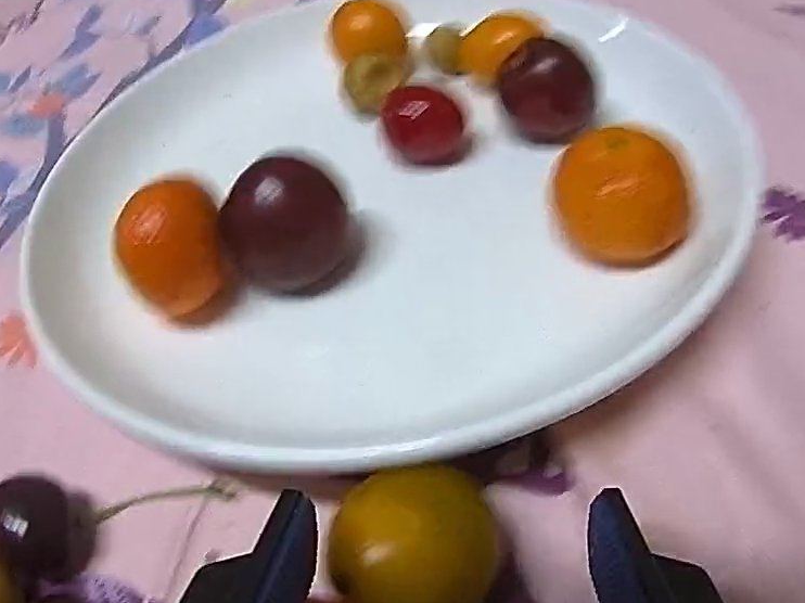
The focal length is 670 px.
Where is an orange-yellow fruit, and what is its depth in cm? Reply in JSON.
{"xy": [622, 192], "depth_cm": 18.3}
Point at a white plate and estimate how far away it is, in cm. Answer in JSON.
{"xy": [464, 334], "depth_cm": 19.2}
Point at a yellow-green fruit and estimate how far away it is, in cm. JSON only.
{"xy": [417, 554], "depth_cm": 12.6}
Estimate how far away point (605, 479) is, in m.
0.15
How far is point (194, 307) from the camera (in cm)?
19.5
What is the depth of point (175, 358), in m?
0.20
